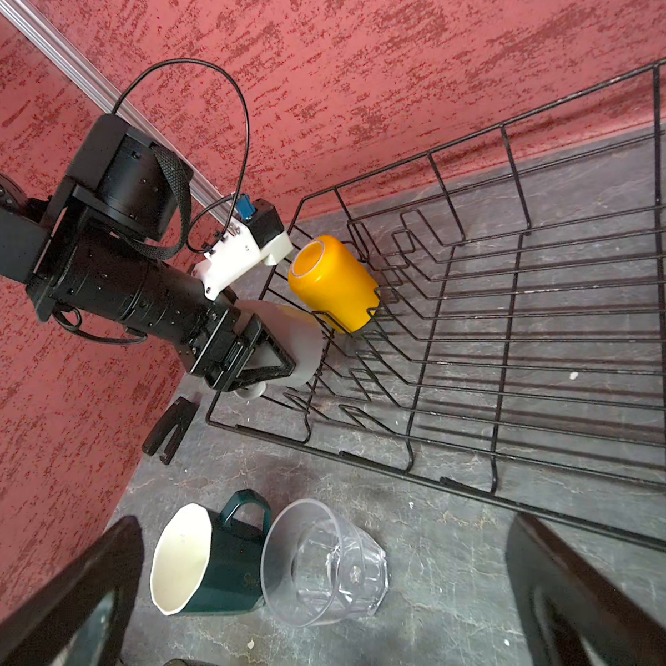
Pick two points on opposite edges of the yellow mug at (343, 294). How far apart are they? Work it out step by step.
Physical span ≈ 11.6 cm
Edges: (301, 249), (368, 320)
Span in pixels = √((368 − 301)² + (320 − 249)²) = 98 px
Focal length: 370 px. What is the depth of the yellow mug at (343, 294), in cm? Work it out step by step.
Distance from the camera = focal length × physical span ÷ span in pixels = 370 × 11.6 ÷ 98 = 43.8 cm
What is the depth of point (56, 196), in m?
0.237
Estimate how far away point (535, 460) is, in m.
0.311
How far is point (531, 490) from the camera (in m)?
0.305
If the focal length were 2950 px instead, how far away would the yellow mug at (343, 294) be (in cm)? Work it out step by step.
Distance from the camera = focal length × physical span ÷ span in pixels = 2950 × 11.6 ÷ 98 = 349.2 cm
